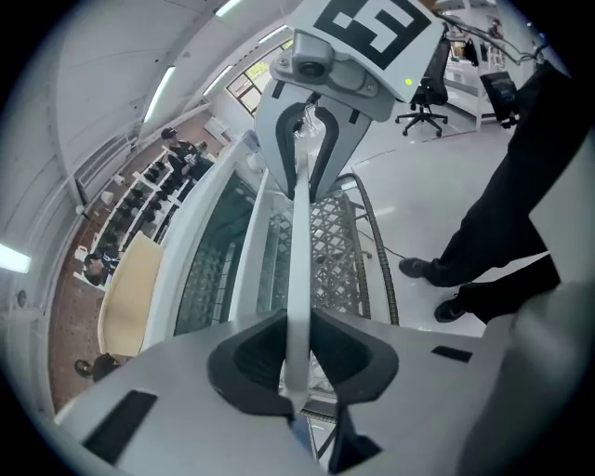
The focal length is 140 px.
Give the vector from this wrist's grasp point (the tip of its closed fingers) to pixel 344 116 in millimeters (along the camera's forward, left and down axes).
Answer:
(-12, -33, -164)

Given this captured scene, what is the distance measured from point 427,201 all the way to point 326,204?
0.96 meters

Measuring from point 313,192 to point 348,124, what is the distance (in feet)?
0.25

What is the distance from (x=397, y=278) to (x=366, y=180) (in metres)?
0.92

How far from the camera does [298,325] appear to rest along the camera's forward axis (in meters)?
0.10

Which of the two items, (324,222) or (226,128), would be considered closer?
(324,222)

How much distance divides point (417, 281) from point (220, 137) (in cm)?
636.5

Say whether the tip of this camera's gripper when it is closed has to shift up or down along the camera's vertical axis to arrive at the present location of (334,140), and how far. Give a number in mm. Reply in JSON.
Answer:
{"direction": "up", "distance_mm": 150}

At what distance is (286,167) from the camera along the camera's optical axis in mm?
132

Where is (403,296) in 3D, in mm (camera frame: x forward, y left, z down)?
(722, -659, 348)

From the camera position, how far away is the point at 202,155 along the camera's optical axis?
173.8cm

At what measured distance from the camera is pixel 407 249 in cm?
79.4

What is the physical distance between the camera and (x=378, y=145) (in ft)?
4.29

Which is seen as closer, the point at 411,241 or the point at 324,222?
the point at 324,222

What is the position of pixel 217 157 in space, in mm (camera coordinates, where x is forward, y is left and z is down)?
(3960, 2729, -2798)

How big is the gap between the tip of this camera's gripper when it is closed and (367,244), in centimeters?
98.7

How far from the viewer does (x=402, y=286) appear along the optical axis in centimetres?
75.2

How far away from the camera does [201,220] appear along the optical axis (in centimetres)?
17.4

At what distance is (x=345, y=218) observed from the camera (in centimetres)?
38.9

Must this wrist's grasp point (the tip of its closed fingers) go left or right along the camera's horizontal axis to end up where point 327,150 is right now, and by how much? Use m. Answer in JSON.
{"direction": "right", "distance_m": 0.022}

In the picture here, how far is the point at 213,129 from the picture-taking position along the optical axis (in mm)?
3829

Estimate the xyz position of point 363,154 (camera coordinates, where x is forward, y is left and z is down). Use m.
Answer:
(1.377, -0.740, -0.978)

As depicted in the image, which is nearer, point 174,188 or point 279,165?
point 279,165

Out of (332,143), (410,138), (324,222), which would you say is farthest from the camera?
(410,138)

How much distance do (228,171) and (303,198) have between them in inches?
6.99

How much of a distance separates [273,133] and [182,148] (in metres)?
2.46

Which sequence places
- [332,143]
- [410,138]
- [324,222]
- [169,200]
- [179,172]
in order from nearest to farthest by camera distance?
1. [332,143]
2. [324,222]
3. [410,138]
4. [179,172]
5. [169,200]
